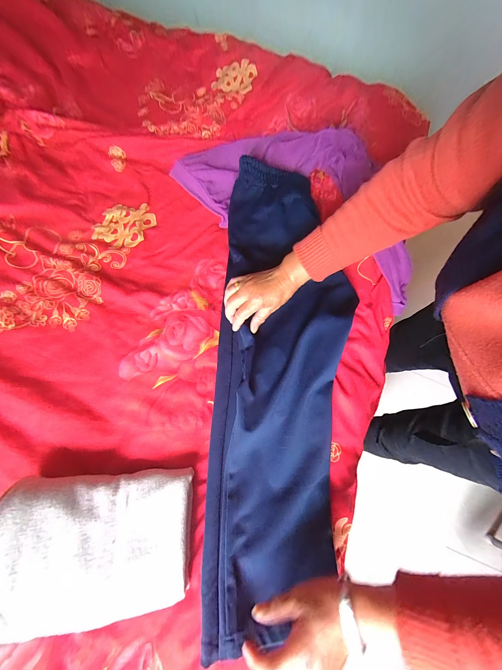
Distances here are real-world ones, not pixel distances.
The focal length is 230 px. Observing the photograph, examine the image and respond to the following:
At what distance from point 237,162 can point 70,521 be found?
705mm

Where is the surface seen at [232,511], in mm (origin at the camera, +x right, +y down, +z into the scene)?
(-27, 262, 335)

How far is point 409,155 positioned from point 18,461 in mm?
685

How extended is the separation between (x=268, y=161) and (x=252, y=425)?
59.0 centimetres

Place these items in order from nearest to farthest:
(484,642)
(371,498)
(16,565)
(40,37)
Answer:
1. (484,642)
2. (16,565)
3. (40,37)
4. (371,498)

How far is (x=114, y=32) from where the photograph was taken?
2.311 feet

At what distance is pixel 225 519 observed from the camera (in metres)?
0.331

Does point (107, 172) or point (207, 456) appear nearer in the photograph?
point (207, 456)

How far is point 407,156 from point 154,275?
1.453ft

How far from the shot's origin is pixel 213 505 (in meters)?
0.339

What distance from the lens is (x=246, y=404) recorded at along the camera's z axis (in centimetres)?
36.7

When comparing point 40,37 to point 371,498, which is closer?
point 40,37

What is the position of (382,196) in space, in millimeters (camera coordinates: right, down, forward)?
(169, -177, 295)

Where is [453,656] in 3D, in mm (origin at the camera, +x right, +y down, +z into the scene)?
(175, 277, 189)

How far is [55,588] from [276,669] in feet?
0.850

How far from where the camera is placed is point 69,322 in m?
0.435

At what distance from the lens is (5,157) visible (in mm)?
535

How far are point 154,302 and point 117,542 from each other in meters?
0.363

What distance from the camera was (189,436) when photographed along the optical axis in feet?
1.230

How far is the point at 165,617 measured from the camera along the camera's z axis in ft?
0.944

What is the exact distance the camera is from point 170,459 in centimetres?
35.9

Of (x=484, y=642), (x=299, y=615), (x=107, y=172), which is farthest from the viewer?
(x=107, y=172)
